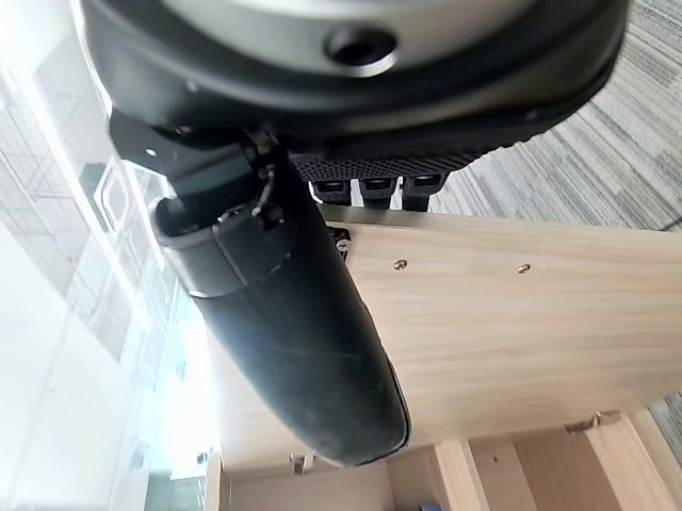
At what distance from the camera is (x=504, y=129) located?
5.4cm

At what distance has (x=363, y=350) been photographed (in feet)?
0.254

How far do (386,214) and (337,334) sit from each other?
0.217 ft

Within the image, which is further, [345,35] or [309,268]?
[309,268]

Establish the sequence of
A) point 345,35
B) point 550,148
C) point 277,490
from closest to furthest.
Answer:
point 345,35, point 277,490, point 550,148

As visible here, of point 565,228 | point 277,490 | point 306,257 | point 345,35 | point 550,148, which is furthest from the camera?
point 550,148

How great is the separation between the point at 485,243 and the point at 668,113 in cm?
73.8

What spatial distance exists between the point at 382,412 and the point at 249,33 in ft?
0.282

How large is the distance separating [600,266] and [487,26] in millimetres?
168

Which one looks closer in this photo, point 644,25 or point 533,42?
point 533,42

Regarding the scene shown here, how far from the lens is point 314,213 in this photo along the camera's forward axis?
66 mm

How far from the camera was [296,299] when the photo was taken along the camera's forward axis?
0.065 metres

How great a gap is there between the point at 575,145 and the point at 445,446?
72.4cm

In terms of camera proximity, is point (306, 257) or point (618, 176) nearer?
point (306, 257)

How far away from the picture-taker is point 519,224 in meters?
0.138

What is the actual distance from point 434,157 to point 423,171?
11 millimetres

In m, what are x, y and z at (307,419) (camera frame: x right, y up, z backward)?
(-0.008, -0.038, -0.079)

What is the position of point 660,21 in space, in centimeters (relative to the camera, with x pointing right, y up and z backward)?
(59.6, 45.3, -57.5)

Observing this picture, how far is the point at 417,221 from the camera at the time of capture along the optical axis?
4.90 inches

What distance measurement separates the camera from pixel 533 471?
597 mm

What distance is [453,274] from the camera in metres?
0.146

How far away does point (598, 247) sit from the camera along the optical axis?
0.150 m

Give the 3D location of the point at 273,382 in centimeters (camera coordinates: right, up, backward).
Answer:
(-1.5, -2.7, -7.3)
